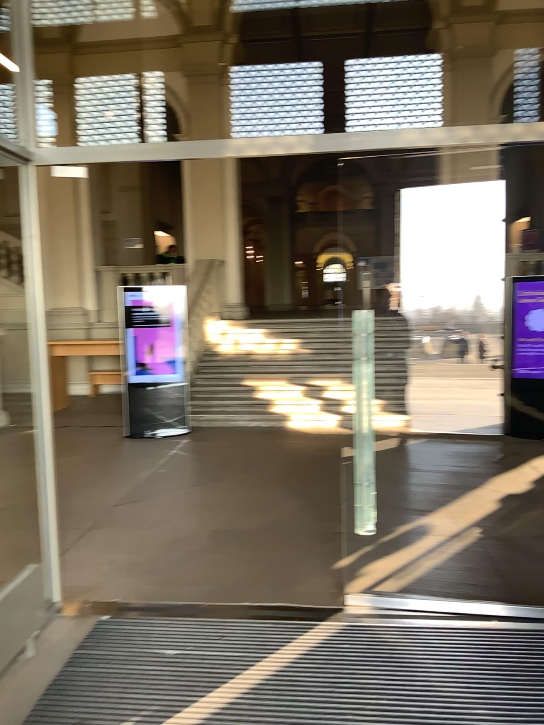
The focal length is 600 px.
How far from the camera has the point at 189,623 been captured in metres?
2.96

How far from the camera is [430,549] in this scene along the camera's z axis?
374 centimetres

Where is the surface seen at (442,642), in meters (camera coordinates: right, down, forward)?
(0.78, 1.31, 2.74)

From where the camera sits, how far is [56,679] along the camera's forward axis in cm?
254

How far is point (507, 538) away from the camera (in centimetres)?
388

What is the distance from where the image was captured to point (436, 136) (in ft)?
8.98

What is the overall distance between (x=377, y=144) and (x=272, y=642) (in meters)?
2.33

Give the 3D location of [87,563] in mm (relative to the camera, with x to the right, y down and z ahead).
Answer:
(-1103, 1261, 3631)

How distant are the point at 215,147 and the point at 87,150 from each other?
62cm

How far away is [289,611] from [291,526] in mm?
1154

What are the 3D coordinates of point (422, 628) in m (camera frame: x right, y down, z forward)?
(0.72, 1.30, 2.86)

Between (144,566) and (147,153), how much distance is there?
7.71ft

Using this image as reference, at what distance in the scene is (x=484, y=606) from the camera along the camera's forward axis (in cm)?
302

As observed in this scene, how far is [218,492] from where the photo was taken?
4.98m

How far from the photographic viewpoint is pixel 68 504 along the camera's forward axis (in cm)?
466

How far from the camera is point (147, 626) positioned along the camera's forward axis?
2.94 m

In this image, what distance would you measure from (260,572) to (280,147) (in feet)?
7.68
